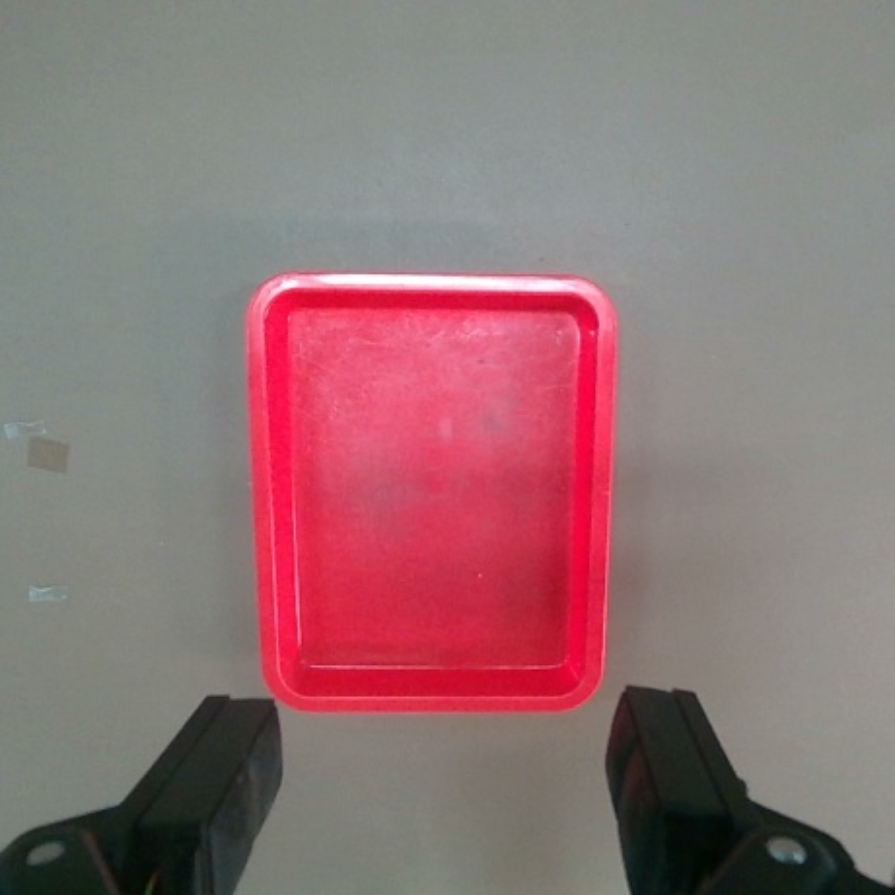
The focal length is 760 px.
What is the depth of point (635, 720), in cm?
21.8
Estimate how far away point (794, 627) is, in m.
0.612
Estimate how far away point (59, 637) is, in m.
0.599
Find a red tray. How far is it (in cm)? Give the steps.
Location: (436, 409)
Opposite edges: (431, 277), (431, 709)
Size in the image = 709 - 277 = 432 px
True size ~ 32.8 cm
Depth = focal length * true size / size in the image = 760 * 32.8 / 432 = 57.7 cm
